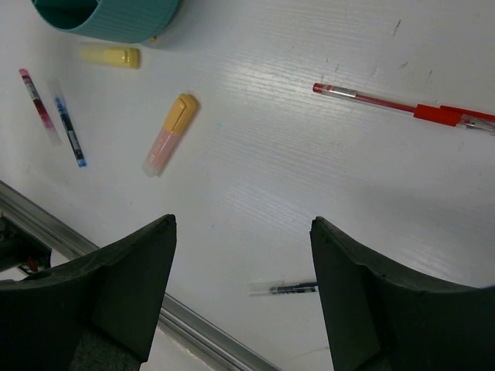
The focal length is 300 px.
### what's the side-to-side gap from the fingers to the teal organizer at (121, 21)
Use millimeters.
120 left

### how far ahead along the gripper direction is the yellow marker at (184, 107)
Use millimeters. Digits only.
193

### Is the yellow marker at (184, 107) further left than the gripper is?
Yes

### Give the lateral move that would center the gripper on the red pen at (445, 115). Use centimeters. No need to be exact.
14 right

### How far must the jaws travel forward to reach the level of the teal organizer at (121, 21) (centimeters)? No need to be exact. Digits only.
21

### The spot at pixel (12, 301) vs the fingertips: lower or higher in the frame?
Lower

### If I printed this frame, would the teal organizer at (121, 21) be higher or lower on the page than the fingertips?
Higher

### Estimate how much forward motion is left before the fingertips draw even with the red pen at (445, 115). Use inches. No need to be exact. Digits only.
4

